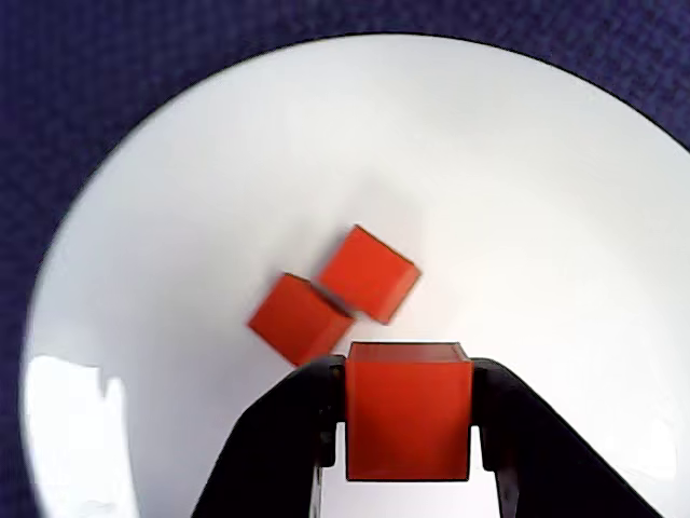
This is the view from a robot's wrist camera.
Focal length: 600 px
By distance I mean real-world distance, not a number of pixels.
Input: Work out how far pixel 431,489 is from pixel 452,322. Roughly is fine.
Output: 61 millimeters
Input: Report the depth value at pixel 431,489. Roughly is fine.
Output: 197 millimeters
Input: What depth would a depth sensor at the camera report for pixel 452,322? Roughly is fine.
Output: 201 millimeters
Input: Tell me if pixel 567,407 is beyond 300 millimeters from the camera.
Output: No
